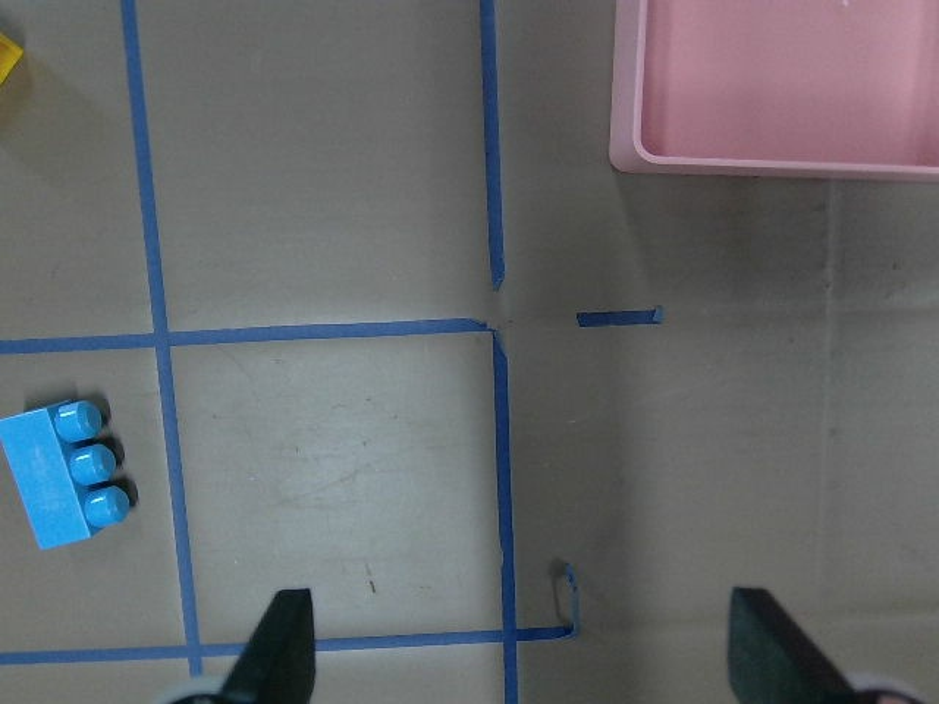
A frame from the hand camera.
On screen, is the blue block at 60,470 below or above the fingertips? In the photo, the blue block at 60,470 is above the fingertips.
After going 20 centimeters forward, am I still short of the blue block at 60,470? yes
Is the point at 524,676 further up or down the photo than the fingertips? In the photo, the point at 524,676 appears further down.
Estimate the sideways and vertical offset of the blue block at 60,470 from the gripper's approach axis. The gripper should go 29.8 centimeters to the left and 5.6 centimeters down.
